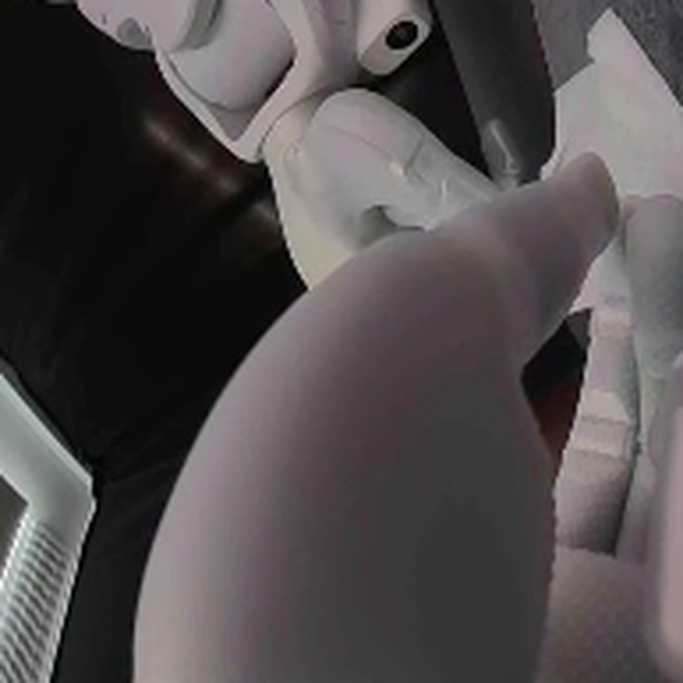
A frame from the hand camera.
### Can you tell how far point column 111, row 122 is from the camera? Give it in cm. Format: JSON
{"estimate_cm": 97.6}

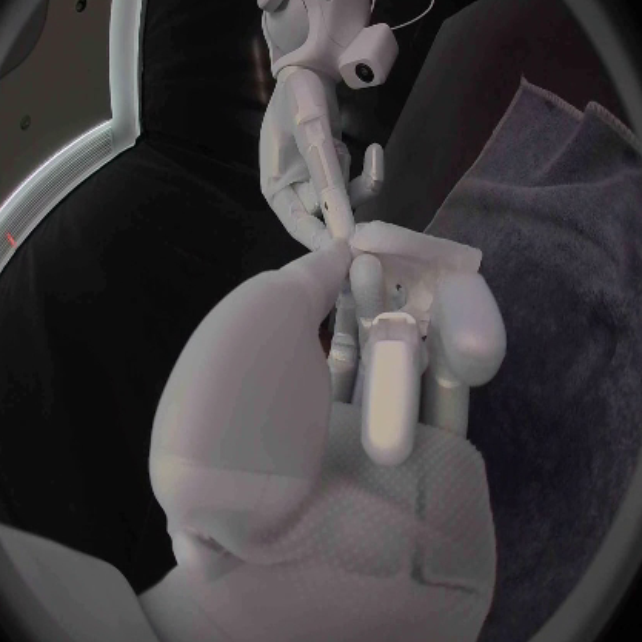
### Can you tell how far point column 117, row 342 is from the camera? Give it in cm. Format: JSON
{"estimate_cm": 52.7}

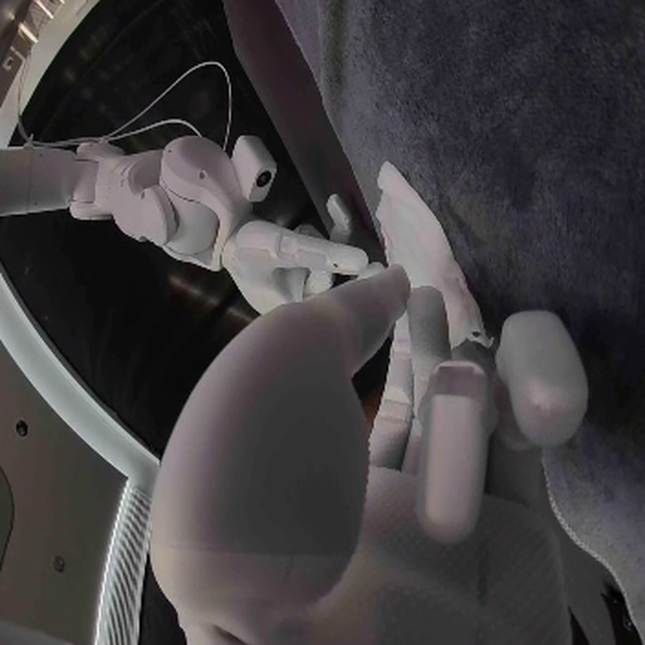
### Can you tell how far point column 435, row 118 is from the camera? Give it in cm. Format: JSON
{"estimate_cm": 8.4}

